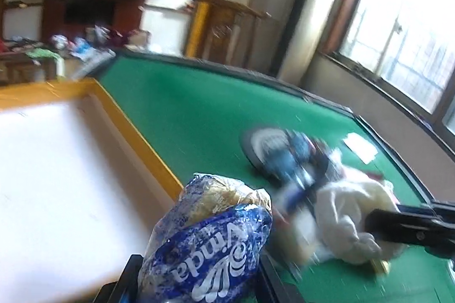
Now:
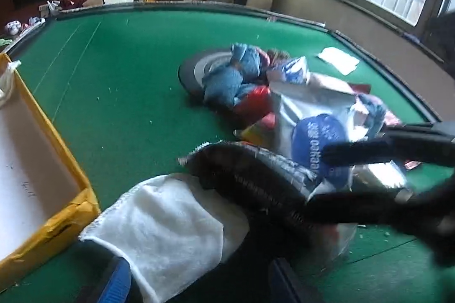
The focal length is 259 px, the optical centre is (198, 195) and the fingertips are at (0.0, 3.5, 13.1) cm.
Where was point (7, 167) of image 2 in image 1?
[103, 182]
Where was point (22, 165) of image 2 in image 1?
[118, 185]
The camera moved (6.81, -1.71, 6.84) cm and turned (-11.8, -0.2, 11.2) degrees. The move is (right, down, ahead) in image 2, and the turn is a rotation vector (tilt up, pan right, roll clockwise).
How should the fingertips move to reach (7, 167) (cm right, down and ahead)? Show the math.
In image 1: (103, 182)
Lens distortion: too large to triangulate
Depth by eye ≈ 18.4 cm
Right of the camera ≈ -17.1 cm
Down from the camera ≈ -2.5 cm
From the fingertips = (right, down, depth) - fingertips = (-17.1, -2.5, 18.4) - (0.0, 3.5, 13.1) = (-17.1, -6.0, 5.3) cm
Between the fingers? no
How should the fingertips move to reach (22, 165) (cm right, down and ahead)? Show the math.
In image 1: (118, 185)
Lens distortion: too large to triangulate
Depth by eye ≈ 18.7 cm
Right of the camera ≈ -15.4 cm
Down from the camera ≈ -2.6 cm
From the fingertips = (right, down, depth) - fingertips = (-15.4, -2.6, 18.7) - (0.0, 3.5, 13.1) = (-15.4, -6.1, 5.6) cm
Between the fingers? no
